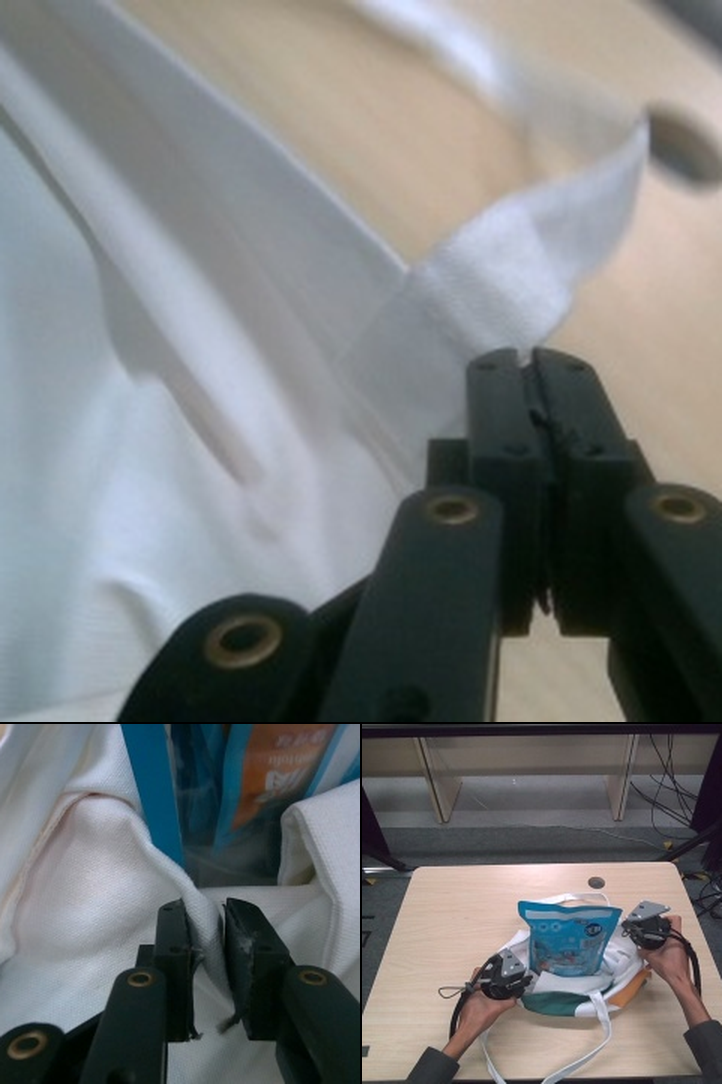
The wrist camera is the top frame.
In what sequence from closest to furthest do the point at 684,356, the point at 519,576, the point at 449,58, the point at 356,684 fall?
the point at 356,684
the point at 519,576
the point at 684,356
the point at 449,58

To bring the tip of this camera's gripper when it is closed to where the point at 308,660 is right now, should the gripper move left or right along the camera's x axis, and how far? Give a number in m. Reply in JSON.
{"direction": "left", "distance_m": 0.031}

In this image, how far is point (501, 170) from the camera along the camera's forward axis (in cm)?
24.6

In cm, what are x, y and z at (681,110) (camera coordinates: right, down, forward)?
(14.9, -11.7, 28.5)

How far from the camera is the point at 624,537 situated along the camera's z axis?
6.6 centimetres

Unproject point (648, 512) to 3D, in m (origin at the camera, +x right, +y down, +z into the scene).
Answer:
(0.031, 0.016, 0.066)

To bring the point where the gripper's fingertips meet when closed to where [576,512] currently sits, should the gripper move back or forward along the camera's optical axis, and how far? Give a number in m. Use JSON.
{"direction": "back", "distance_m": 0.036}

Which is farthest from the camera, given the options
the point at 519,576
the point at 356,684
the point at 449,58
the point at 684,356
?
the point at 449,58

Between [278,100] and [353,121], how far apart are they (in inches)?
1.06

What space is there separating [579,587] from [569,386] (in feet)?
0.095

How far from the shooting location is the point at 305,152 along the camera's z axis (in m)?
0.230

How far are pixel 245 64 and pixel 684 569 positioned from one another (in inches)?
9.26

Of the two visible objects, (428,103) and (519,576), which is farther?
(428,103)

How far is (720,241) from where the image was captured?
0.249 meters

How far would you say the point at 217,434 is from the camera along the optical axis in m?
0.180

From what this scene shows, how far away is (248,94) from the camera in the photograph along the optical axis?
23.7 centimetres

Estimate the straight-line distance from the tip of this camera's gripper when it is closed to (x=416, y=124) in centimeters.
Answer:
16.9

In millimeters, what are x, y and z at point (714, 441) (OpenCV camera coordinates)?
(118, 27, 203)

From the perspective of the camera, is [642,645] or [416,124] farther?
[416,124]

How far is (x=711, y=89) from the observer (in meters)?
0.298

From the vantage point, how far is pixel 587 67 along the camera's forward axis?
11.24 inches

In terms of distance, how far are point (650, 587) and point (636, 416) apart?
0.156m

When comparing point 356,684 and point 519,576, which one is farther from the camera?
point 519,576

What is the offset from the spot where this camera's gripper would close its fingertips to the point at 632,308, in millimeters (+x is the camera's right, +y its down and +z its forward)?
(72, -25, 114)

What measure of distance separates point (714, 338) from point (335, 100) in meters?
0.165

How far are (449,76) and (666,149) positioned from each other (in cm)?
10.0

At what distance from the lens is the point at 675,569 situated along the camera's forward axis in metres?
0.057
